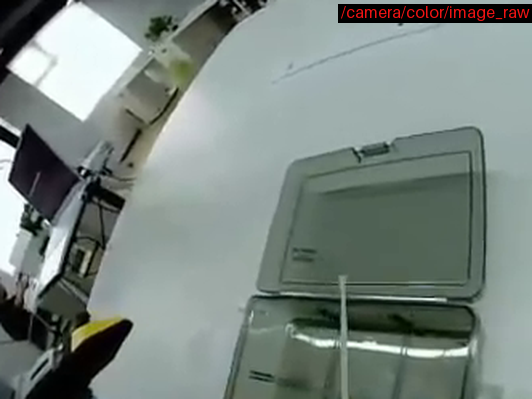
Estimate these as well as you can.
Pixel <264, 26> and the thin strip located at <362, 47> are 20.7 inches apart.
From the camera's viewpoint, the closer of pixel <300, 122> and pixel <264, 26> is pixel <300, 122>.
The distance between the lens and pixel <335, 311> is 8.4 inches.
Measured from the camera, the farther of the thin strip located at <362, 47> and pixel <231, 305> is the thin strip located at <362, 47>.
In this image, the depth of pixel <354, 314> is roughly 8.2 inches.
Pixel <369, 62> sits 16.1 inches from the camera.
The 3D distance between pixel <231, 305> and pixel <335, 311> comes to 5.7 inches.
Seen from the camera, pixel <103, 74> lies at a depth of 176.3 inches.
